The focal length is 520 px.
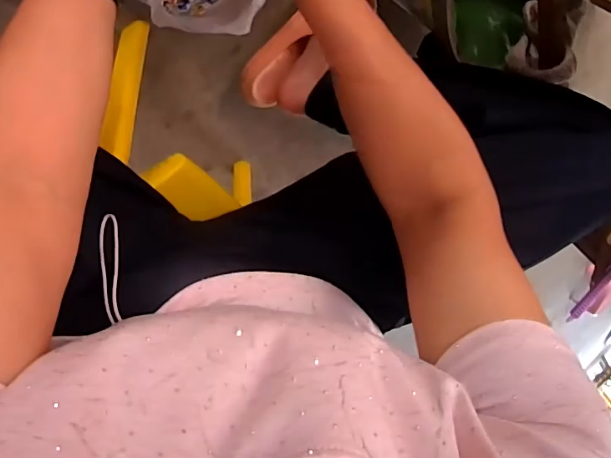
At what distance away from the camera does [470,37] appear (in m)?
0.602

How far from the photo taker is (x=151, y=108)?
743mm

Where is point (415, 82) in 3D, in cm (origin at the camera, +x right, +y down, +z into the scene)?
(8.1, -10.0, 35.2)

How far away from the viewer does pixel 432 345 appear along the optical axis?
322mm

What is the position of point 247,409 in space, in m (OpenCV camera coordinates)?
(-0.023, 0.084, 0.226)

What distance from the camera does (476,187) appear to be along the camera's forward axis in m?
0.359

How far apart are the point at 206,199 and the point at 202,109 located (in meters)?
0.299

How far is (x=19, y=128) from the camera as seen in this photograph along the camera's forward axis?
0.244 m

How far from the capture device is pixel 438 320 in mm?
328

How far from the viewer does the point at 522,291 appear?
327mm

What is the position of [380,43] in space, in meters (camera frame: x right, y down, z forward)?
(0.056, -0.129, 0.348)

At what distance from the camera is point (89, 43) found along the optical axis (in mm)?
284

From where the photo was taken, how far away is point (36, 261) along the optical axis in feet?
0.784
